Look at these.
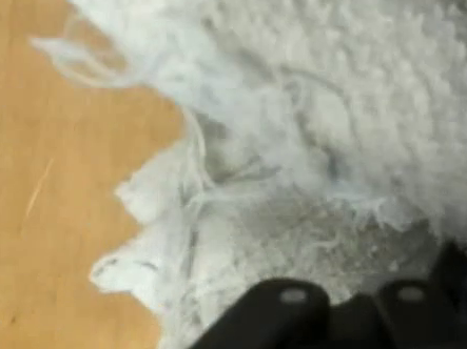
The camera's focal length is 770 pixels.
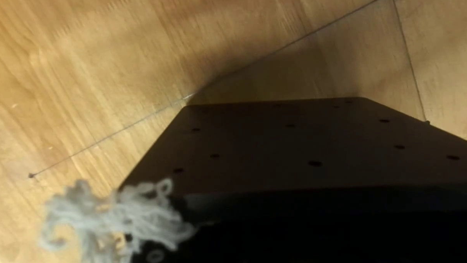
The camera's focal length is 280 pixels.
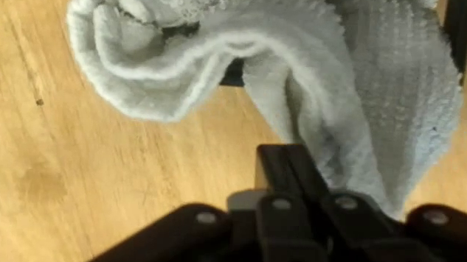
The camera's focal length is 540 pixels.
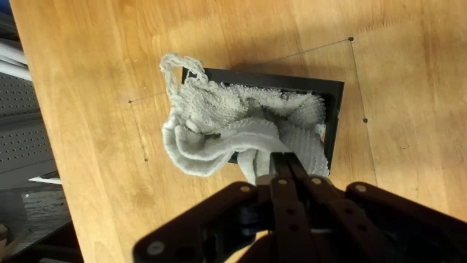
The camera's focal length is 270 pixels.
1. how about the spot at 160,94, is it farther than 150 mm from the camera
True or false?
true
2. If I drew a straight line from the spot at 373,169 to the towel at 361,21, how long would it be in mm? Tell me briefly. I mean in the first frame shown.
About 30 mm, straight-line.
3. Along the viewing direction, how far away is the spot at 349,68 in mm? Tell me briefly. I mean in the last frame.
It's roughly 330 mm from the lens.
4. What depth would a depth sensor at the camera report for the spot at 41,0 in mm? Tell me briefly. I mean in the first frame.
323 mm, roughly.
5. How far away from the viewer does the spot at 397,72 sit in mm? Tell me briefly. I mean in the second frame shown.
The camera is 206 mm from the spot at 397,72.
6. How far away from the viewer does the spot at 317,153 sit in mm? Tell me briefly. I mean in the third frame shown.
177 mm or so.
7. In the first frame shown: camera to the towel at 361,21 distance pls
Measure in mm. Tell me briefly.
Looks like 146 mm.
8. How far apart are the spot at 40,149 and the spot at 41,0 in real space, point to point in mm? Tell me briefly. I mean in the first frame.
Estimated: 63 mm.
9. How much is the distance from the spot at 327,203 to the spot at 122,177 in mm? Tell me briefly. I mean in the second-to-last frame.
That's roughly 261 mm.
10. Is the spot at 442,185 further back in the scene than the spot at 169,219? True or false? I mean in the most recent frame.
false
